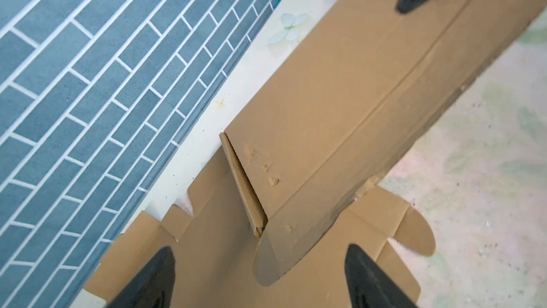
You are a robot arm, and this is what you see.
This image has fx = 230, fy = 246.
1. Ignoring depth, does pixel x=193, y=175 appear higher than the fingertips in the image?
Yes
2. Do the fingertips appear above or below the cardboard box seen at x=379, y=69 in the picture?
Below
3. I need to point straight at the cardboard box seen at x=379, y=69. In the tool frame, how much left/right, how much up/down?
11.6 centimetres right; 3.3 centimetres up
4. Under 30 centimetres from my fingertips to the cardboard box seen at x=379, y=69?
Yes
